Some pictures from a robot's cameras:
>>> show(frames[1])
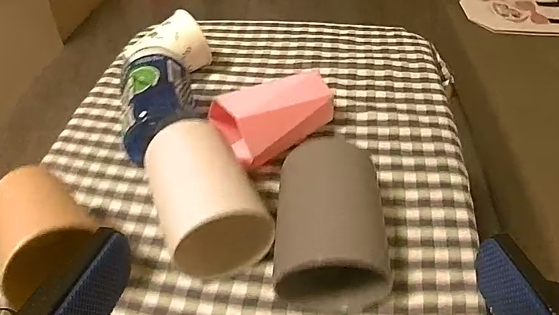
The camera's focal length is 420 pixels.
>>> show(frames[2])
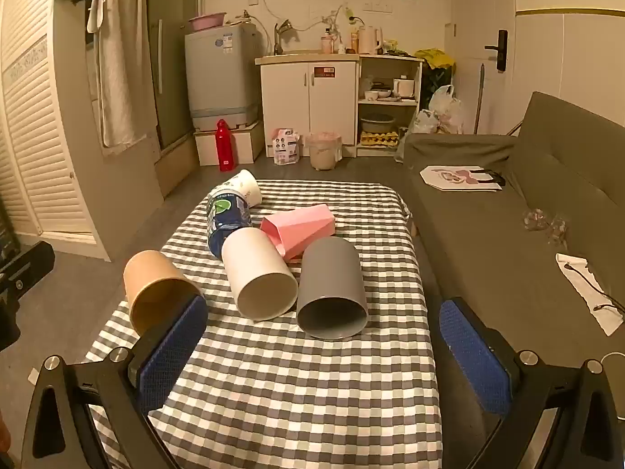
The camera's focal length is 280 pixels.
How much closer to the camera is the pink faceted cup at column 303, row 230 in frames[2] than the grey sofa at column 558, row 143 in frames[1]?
0.261 m

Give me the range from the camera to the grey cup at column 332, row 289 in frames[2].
~0.249 m

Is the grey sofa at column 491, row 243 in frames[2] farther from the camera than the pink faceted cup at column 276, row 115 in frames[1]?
yes

